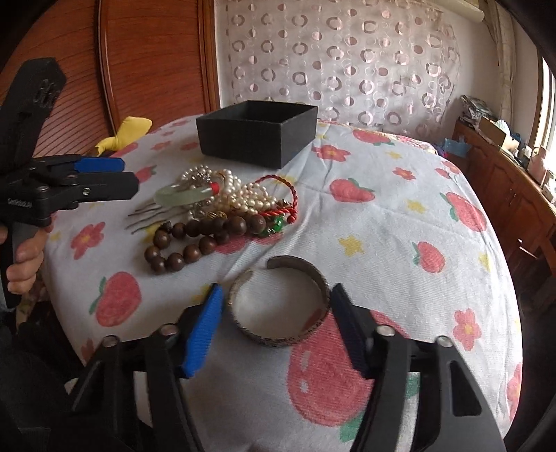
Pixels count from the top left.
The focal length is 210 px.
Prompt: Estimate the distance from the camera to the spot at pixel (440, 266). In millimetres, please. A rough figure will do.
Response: About 142 mm

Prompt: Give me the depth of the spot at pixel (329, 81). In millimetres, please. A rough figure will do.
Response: About 1586 mm

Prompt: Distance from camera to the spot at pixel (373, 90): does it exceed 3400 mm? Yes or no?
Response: No

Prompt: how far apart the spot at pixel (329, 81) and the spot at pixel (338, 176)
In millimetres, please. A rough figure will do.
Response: About 1968 mm

